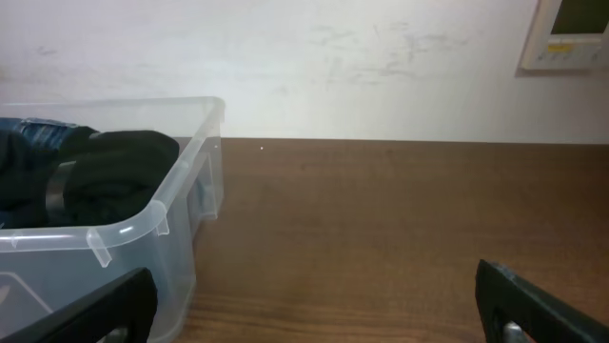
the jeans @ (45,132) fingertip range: 16.9 inches.
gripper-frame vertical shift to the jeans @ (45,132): Down 1.7 inches.
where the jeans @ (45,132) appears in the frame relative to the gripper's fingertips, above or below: Above.
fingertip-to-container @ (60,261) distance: 7.6 inches.
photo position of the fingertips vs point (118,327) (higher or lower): Higher.
